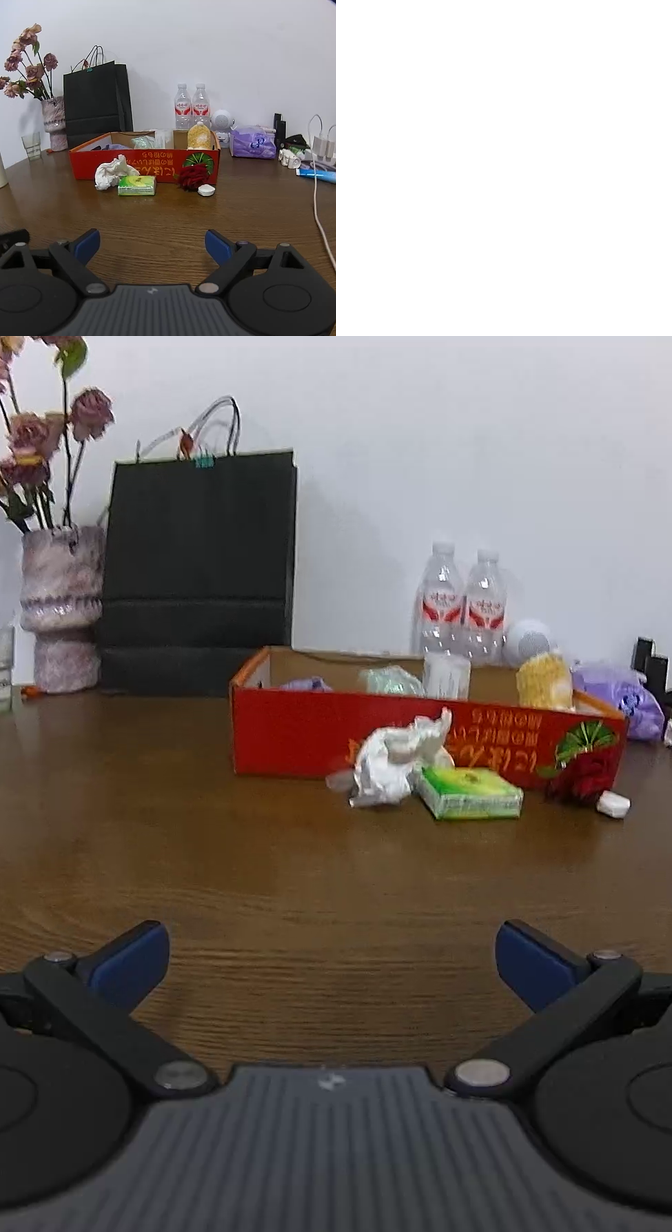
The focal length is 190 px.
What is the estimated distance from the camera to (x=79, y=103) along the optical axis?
65.1 cm

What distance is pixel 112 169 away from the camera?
1.163ft

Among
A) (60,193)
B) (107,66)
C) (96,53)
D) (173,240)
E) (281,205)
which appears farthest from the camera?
(96,53)

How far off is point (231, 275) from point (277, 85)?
30.11 inches

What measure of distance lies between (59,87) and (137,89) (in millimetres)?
398

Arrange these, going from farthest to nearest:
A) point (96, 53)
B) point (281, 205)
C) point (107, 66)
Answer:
point (96, 53) > point (107, 66) > point (281, 205)

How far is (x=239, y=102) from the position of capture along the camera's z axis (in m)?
0.661

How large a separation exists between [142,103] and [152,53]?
21.3cm

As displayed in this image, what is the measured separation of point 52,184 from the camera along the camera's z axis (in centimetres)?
40.3

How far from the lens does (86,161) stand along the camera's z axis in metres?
0.394

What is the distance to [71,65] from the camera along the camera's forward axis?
0.706m

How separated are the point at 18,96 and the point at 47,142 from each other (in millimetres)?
372

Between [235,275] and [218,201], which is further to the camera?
[218,201]

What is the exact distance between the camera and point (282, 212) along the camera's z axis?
26.8 cm

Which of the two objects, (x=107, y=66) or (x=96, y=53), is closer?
(x=107, y=66)

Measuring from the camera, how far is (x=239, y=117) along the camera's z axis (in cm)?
67.9

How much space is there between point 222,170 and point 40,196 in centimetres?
41.9

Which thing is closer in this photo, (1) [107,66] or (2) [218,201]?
(2) [218,201]

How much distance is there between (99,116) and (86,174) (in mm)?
323

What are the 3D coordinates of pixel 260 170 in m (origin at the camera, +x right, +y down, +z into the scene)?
(0.231, 0.002, 0.442)

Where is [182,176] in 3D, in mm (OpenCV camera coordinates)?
(24, 14, 332)

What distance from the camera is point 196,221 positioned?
0.262m

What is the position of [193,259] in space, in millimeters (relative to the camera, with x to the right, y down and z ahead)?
(30, 100, 194)
